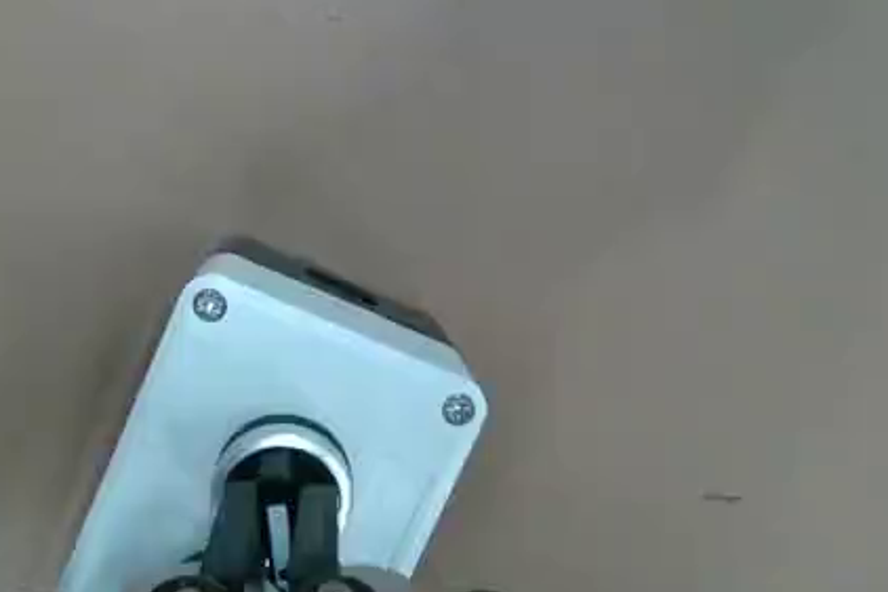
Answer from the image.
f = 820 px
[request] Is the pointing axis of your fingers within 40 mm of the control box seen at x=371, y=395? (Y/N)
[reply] Y
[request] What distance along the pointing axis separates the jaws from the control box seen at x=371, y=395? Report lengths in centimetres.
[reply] Approx. 1.8 cm
